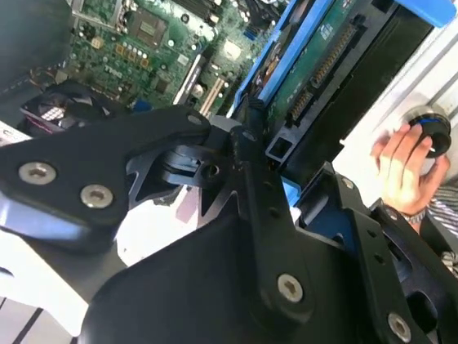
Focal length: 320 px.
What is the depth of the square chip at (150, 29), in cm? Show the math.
Real size ≈ 4.4 cm
Opposite edges: (131, 19), (162, 36)
Size in pixels = √((162 − 131)² + (36 − 19)²) = 35 px
Depth = focal length × real size ÷ size in pixels = 320 × 4.4 ÷ 35 = 40.2 cm
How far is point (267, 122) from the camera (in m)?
0.148
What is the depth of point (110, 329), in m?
0.052
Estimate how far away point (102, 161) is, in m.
0.078
